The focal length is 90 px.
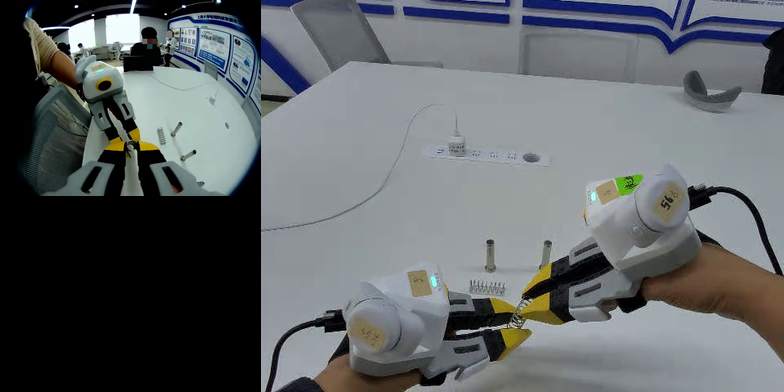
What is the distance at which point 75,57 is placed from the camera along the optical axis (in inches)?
116.46

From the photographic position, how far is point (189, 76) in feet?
1.920

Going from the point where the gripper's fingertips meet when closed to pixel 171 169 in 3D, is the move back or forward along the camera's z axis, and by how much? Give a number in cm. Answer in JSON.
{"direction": "back", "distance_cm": 8.2}

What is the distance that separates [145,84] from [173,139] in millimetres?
317

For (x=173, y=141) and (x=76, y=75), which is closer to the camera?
(x=76, y=75)

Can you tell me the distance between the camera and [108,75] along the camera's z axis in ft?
0.411

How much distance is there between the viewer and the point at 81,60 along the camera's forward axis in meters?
0.123

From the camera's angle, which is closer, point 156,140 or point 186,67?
point 156,140

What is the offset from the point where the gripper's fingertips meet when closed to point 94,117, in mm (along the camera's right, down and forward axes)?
(-75, -31, 26)

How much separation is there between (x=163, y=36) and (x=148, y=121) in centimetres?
505.1

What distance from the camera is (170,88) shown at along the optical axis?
1.414 ft

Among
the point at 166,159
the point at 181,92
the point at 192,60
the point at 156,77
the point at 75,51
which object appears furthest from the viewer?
the point at 75,51

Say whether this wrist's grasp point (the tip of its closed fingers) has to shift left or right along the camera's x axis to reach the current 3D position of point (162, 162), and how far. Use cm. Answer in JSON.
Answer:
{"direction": "right", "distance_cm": 2.2}

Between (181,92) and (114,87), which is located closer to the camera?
(114,87)

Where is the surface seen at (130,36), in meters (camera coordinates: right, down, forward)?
(-0.049, -3.315, 3.487)

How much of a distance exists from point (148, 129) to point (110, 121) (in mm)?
132

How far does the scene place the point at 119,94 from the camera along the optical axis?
18.0 centimetres

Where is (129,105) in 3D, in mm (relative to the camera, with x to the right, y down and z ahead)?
(-6, 9, 173)

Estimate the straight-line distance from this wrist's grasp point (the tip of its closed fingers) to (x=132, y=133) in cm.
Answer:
2.7

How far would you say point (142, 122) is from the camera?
268mm

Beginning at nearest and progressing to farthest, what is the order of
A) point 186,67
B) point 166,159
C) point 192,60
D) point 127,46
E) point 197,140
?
point 166,159 → point 197,140 → point 192,60 → point 186,67 → point 127,46

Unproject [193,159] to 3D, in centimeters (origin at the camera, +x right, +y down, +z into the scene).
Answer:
(17.4, 16.5, 15.1)

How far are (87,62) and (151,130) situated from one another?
0.785 feet

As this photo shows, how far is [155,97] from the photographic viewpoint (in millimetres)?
368

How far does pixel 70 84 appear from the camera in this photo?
8.53 inches

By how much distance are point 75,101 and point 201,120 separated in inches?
18.23

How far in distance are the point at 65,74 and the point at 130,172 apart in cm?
32.3
